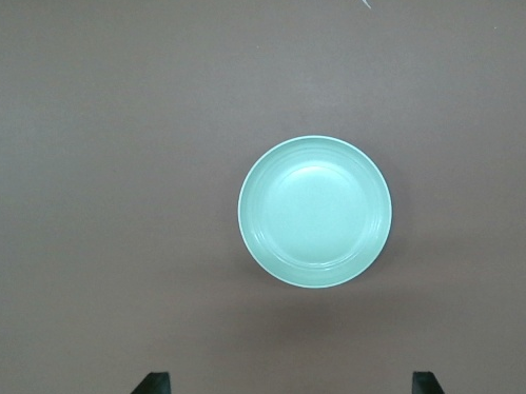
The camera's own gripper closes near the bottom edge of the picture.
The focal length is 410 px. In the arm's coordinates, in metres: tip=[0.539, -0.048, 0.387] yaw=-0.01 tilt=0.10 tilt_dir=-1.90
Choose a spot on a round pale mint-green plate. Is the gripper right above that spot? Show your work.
Round pale mint-green plate: at (313, 204)
Going straight down, the gripper lands at: (319, 221)
Gap right in the picture ≈ -0.007 m
Gap up in the picture ≈ 0.022 m
Picture right, in the arm's axes = (cos(yaw), sin(yaw)) = (cos(-0.01), sin(-0.01)) = (1.000, -0.010)
Picture up, in the arm's axes = (-sin(yaw), cos(yaw)) = (0.010, 1.000)
Move = gap right × picture right + gap up × picture up = -0.007 × (1.000, -0.010) + 0.022 × (0.010, 1.000) = (-0.007, 0.022) m
Goal = tip + move = (0.539, -0.048) + (-0.007, 0.022) = (0.532, -0.026) m
Length of the move = √((-0.007)² + 0.022²) = 0.023 m
Lined up (within 0.02 m)? 0.023 ≥ 0.02, so no
